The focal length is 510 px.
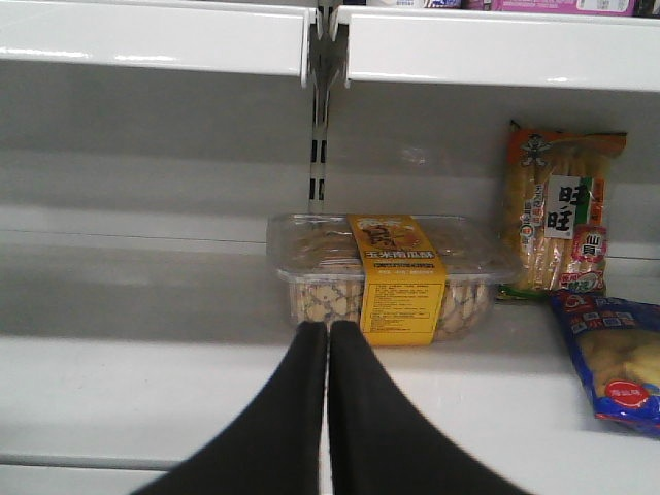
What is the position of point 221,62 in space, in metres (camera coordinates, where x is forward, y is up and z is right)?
(0.247, 0.082, -0.052)

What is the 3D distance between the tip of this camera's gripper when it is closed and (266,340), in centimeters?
39.2

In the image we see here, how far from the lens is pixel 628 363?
0.44 metres

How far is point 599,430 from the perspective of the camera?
0.41 m

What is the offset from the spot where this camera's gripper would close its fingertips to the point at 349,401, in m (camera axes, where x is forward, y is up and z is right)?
(-0.038, 0.003, 0.003)

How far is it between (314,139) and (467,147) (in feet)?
0.61

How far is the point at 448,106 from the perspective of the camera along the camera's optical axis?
23.67 inches

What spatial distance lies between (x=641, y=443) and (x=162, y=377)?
0.39 meters

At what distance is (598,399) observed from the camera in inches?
16.09

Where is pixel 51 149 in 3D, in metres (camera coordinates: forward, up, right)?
(0.625, 0.102, -0.338)

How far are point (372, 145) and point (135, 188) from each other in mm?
302

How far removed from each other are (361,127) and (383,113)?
0.03 m

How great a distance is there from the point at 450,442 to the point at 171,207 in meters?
0.63

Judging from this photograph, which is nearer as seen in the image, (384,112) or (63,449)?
(63,449)

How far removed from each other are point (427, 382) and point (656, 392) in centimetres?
17.6

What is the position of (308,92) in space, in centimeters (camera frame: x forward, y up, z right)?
(59.2, 16.3, -2.4)

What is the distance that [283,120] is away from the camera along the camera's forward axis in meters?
0.61

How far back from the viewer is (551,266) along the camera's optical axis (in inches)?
23.08

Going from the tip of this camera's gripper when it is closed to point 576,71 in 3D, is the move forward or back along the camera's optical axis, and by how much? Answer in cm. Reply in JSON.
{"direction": "forward", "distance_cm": 11.0}

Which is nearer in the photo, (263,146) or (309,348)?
(309,348)

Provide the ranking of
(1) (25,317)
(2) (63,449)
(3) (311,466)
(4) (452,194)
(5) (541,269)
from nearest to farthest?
(3) (311,466) → (2) (63,449) → (1) (25,317) → (5) (541,269) → (4) (452,194)

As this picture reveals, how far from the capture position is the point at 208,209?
0.66m

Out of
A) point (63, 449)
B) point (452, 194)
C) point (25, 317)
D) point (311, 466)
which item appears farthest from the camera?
point (452, 194)

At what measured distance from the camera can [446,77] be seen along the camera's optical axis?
228 mm

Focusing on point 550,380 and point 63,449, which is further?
point 550,380

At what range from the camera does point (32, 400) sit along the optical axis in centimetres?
41.4

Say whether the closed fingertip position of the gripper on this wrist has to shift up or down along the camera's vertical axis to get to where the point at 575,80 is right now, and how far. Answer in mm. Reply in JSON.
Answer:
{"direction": "up", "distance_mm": 98}
